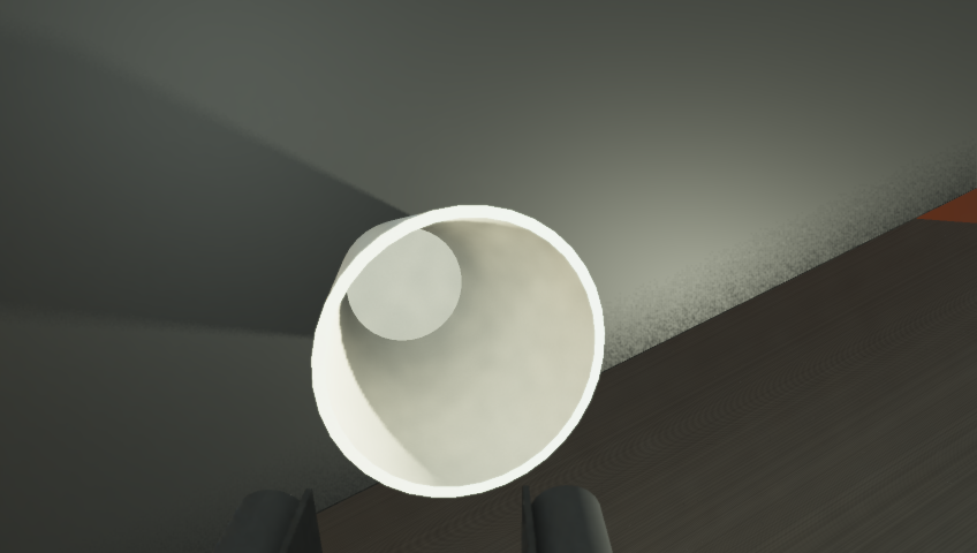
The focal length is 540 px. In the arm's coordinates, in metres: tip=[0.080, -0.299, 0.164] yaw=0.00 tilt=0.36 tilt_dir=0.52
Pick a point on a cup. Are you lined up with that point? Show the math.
Cup: pixel (456, 349)
Spot straight below the gripper: (348, 310)
Error right in the image ≈ 0.041 m
Error up in the image ≈ -0.017 m
Image right, in the arm's axes = (cos(yaw), sin(yaw)) = (cos(0.00), sin(0.00)) = (1.000, 0.000)
Image up, in the arm's axes = (-sin(yaw), cos(yaw)) = (0.000, 1.000)
Move = error right · image right + error up · image up = 0.041 · (1.000, 0.000) + (-0.017) · (0.000, 1.000) = (0.041, -0.017) m
Target = tip + move = (0.080, -0.299) + (0.041, -0.017) = (0.121, -0.316) m
Length of the move = √(0.041² + (-0.017)²) = 0.044 m
Lined up (within 0.02 m)? 0.044 ≥ 0.02, so no
